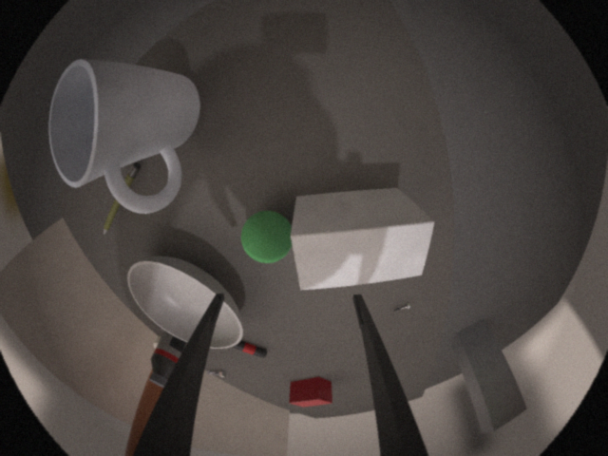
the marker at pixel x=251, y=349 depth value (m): 0.26
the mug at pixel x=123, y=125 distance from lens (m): 0.06
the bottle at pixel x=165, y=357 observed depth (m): 0.21
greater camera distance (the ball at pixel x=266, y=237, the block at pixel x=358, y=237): ball
